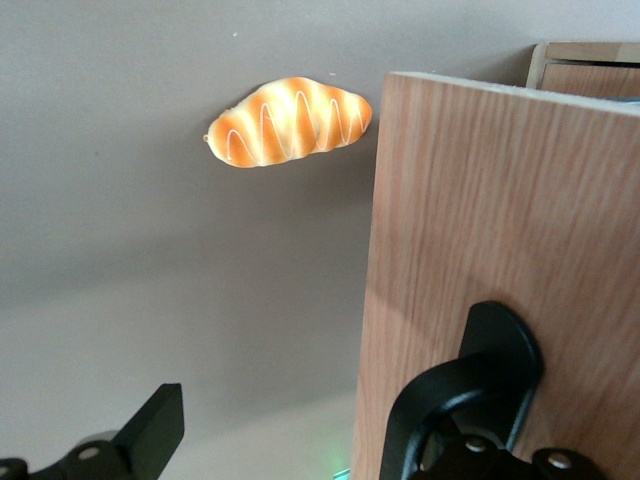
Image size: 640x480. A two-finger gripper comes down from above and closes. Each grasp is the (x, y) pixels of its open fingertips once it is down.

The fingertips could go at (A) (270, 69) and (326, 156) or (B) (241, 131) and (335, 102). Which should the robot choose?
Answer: A

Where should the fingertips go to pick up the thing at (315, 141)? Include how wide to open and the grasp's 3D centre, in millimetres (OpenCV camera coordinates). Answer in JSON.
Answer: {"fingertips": [[281, 62], [297, 164]], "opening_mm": 82, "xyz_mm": [-27, -106, 318]}

